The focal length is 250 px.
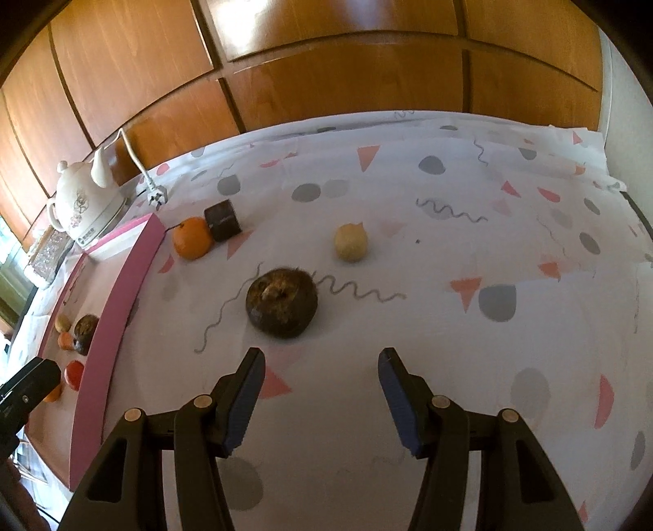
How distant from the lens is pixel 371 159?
239mm

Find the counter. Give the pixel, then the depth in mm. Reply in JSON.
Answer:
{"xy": [448, 346], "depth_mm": 127}

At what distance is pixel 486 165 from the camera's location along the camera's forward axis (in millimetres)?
215

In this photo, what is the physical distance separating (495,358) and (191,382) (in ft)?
0.617

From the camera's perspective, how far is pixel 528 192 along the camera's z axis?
19.0 centimetres

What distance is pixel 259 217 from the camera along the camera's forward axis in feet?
0.764

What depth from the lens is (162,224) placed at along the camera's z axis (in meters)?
0.251

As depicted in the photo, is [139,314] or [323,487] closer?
[323,487]

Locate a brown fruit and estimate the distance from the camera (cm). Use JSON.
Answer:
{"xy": [281, 302], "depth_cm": 14.1}

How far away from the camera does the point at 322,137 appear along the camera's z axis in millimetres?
315

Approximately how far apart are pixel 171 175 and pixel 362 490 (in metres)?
0.514

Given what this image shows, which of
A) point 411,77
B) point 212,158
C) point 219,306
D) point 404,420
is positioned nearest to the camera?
point 404,420

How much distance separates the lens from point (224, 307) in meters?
0.174

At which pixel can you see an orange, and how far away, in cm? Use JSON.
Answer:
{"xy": [192, 238], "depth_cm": 20.0}

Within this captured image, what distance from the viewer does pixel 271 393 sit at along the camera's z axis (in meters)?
0.130

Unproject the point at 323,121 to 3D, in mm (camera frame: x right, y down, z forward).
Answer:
(3, -257, 333)

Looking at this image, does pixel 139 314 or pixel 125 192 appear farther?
pixel 125 192

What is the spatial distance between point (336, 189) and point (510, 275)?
0.177m

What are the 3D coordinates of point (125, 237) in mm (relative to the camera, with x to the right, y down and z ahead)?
(-259, -64, 254)

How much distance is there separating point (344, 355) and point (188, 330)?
116mm
